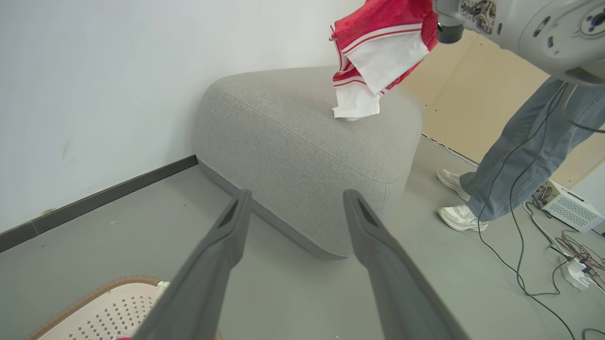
Between the spot at x=274, y=64 and the grey seat @ x=302, y=137, which is nearer the lens? Return JSON. -> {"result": "grey seat @ x=302, y=137"}
Find the depth of the spot at x=190, y=286. Measure in m. Return JSON. -> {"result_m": 0.061}
Roughly how far is the spot at x=190, y=286 from the spot at x=150, y=100 in the actual scene? Measure in m. Return JSON. -> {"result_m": 0.603}
In this picture, how far from the camera is the spot at x=328, y=267? Measure in m. Return JSON. -> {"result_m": 0.656}
Say the depth of the spot at x=230, y=214. Measure in m. Return JSON. -> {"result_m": 0.091}
